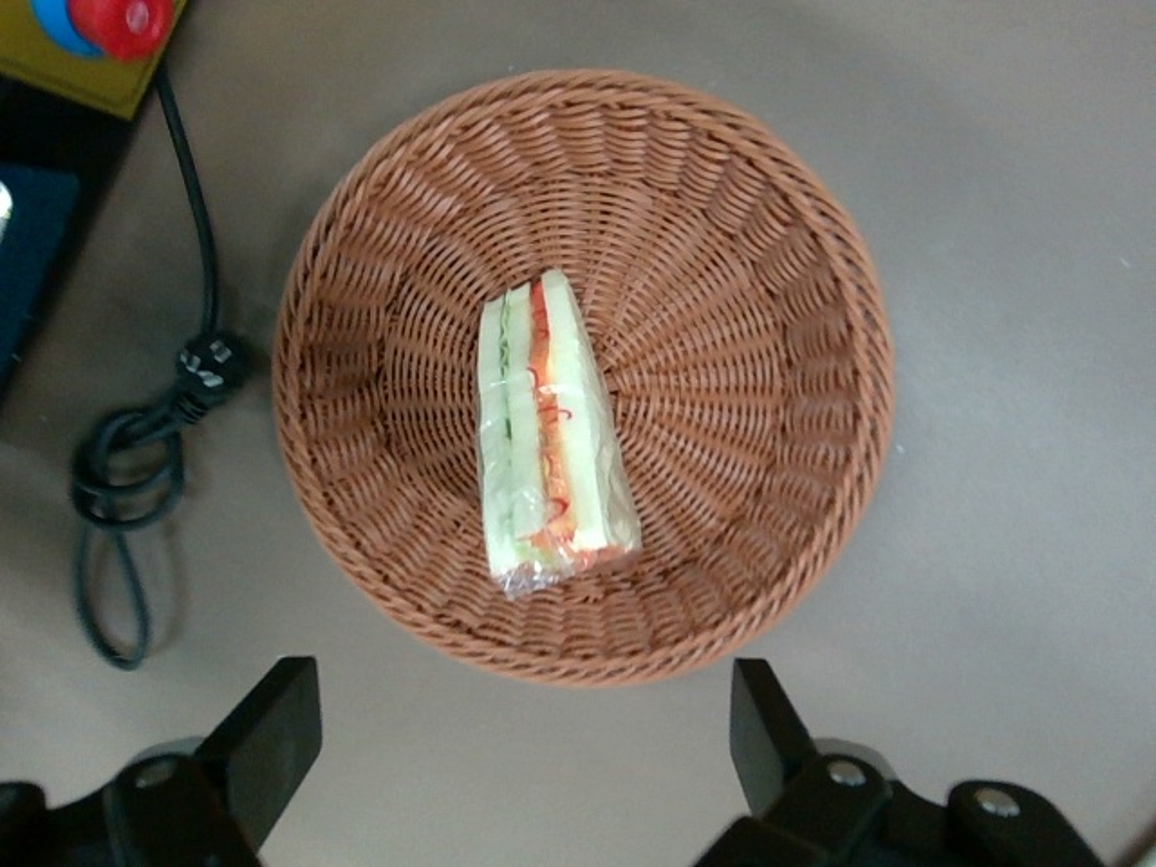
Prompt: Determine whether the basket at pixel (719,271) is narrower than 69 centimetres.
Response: Yes

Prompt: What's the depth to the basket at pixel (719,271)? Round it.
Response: 14 inches

